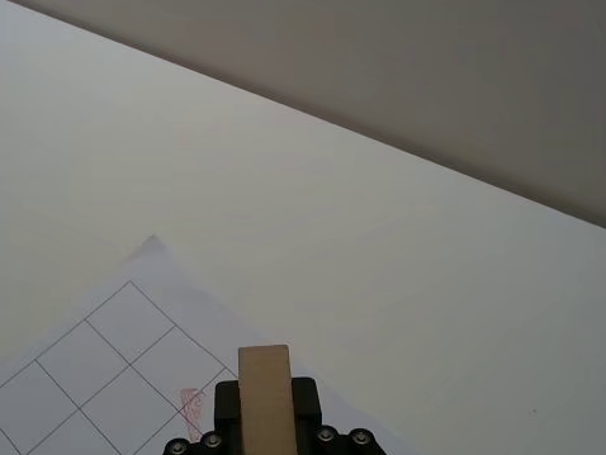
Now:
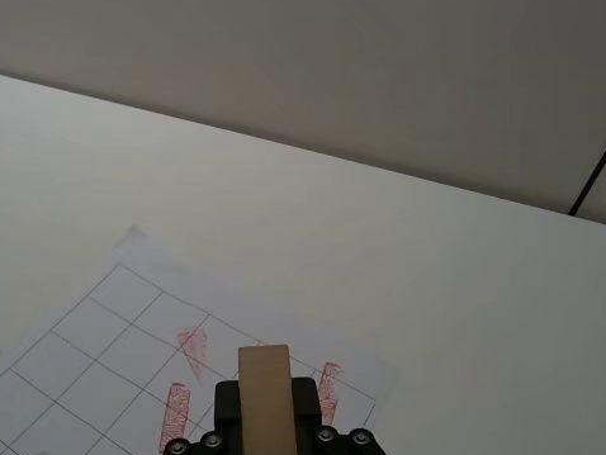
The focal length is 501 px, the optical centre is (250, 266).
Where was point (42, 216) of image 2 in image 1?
[55, 210]
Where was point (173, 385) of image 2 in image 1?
out of view
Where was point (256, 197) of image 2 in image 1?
[301, 212]
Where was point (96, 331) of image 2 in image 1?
[91, 366]
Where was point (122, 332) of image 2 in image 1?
[119, 372]
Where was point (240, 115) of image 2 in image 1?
[298, 102]
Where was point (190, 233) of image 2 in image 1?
[217, 252]
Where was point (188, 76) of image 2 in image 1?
[241, 49]
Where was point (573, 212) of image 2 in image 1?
out of view
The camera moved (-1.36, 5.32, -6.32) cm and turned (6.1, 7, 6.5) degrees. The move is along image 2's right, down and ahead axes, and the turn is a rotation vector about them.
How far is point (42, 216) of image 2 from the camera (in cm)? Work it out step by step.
In image 1: (55, 210)
Lens distortion: small
With the camera's turn undone = (55, 210) rotated by (-6.1, -7, -6.5) degrees = (-21, 289)
Shift in y = 289 − 216 = 73 px
Pixels from centre = 289 − 266 = 23 px
Depth = (focal length × move down − pixels from centre × move ahead) / shift = (501 × 5.32 − 23 × (-6.32)) / 73 = (2665.32 − (-145.36)) / 73 = 2810.68 / 73 = 38.5 cm
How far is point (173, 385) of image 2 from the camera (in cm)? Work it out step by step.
In image 1: out of view, so can't triangulate
Estimated depth ≈ 29.1 cm
